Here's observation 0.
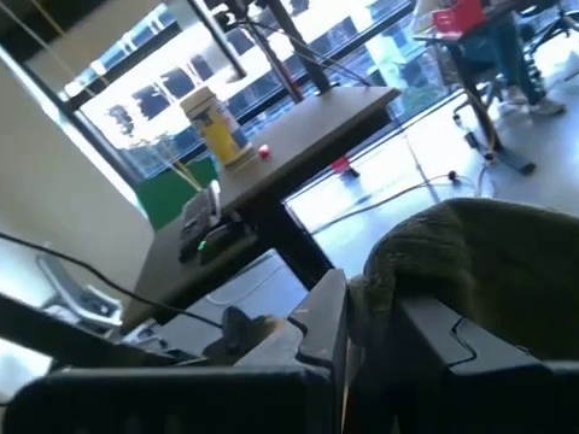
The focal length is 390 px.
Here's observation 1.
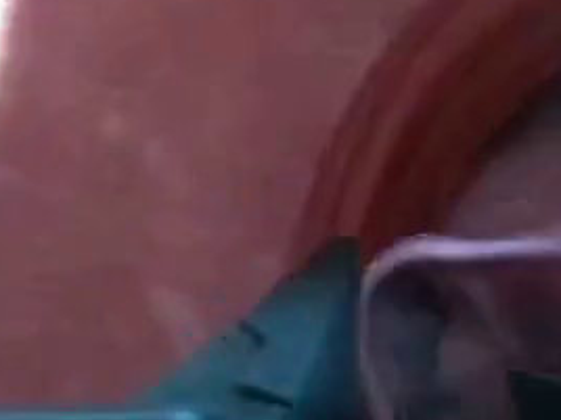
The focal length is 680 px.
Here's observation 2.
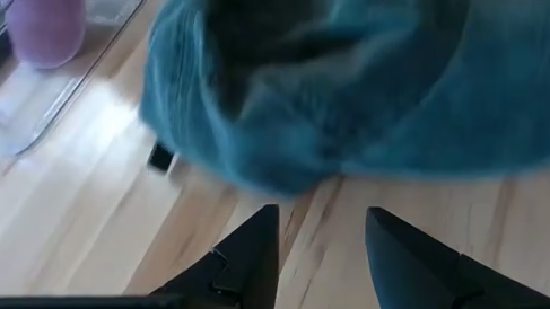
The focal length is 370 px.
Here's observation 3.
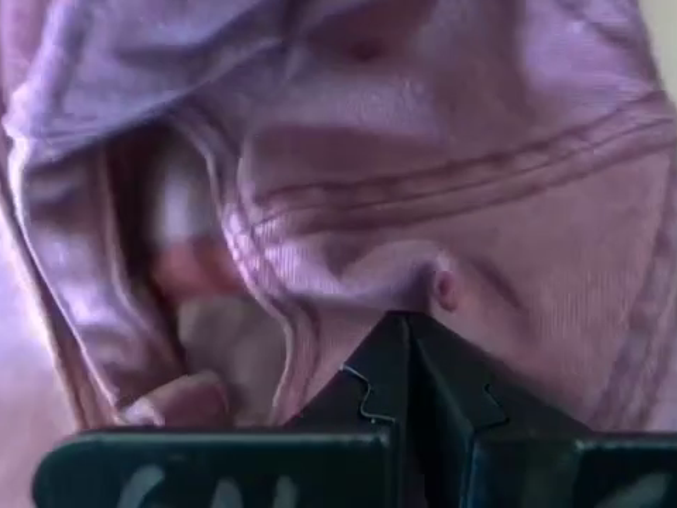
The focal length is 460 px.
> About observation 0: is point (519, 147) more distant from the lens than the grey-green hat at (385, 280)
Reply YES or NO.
YES
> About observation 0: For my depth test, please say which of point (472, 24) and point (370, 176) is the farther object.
Point (370, 176)
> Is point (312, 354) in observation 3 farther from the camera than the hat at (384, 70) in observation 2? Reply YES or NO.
NO
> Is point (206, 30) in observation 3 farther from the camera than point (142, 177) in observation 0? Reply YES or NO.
NO
